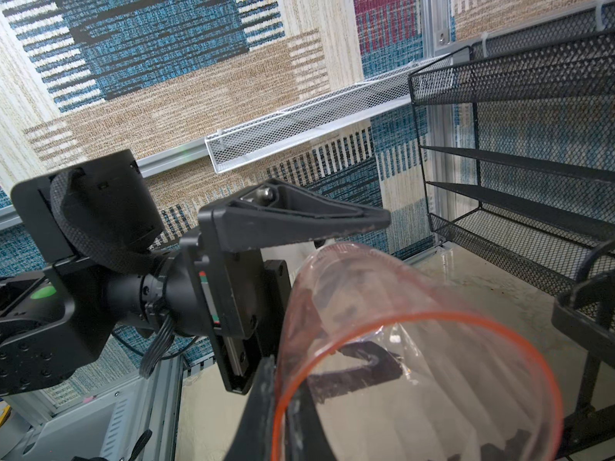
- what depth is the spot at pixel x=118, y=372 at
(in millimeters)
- About 552 millimeters from the camera.
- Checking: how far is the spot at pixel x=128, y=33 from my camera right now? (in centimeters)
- I'd estimate 37.4 centimeters.
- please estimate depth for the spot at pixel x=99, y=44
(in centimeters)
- Looks like 36.5 centimeters.
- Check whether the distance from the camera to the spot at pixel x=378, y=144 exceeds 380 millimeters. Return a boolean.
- true
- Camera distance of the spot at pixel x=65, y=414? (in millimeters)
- It's roughly 507 millimeters from the lens.
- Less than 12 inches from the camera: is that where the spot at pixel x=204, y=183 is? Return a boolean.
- false
